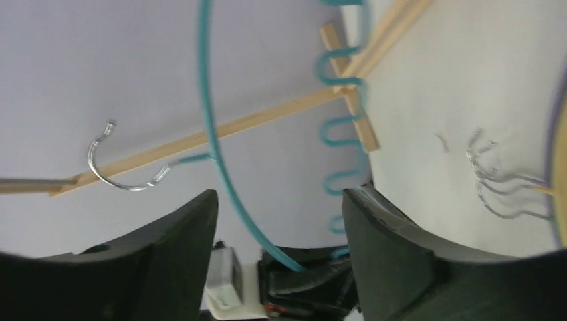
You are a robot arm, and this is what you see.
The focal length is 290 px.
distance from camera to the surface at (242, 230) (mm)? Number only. 721
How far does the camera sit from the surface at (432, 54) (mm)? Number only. 332
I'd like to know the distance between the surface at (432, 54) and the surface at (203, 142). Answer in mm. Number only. 399
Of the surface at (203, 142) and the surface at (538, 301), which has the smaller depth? surface at (538, 301)
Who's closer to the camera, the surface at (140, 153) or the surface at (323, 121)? surface at (140, 153)
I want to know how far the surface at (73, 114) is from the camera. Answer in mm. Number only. 547
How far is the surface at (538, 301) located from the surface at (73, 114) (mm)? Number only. 676
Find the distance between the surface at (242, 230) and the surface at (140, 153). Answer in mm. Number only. 303
